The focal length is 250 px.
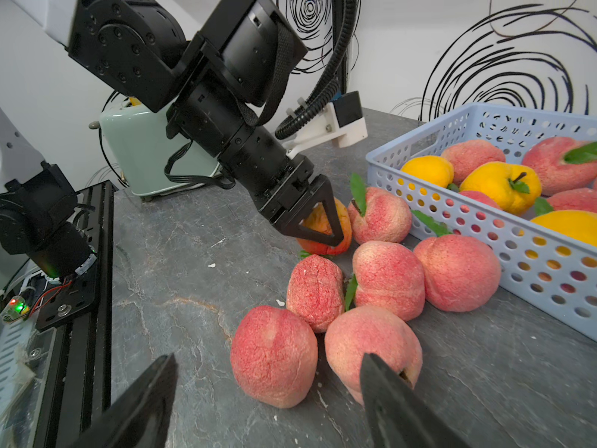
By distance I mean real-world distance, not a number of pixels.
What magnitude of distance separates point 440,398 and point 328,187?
185 millimetres

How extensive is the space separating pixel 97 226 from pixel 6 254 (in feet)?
0.562

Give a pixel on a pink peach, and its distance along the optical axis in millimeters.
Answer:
(274, 357), 184 millimeters

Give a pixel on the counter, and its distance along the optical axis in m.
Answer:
(169,279), 0.329 m

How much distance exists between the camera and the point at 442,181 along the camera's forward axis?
13.50 inches

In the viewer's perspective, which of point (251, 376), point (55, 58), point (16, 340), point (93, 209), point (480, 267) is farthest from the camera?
point (55, 58)

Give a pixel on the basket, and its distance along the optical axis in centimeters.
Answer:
[553, 271], 24.2 centimeters

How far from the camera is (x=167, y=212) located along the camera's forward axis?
1.494 feet

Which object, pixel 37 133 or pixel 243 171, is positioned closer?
pixel 243 171

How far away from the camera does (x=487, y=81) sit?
54.8cm

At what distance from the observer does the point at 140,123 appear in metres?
0.410

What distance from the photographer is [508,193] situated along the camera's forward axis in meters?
0.317

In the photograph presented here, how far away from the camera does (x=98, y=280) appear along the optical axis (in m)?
0.328

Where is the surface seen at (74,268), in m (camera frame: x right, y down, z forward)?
(-0.324, 0.060, 0.325)

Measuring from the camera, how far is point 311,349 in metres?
0.201

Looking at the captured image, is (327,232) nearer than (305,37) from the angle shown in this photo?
Yes

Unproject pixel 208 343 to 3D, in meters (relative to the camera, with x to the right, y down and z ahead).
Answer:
(-0.098, 0.119, 0.259)

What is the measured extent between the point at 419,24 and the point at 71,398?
85.9cm

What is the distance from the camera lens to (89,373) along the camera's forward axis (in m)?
0.241

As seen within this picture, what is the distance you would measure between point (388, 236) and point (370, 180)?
9.7 centimetres
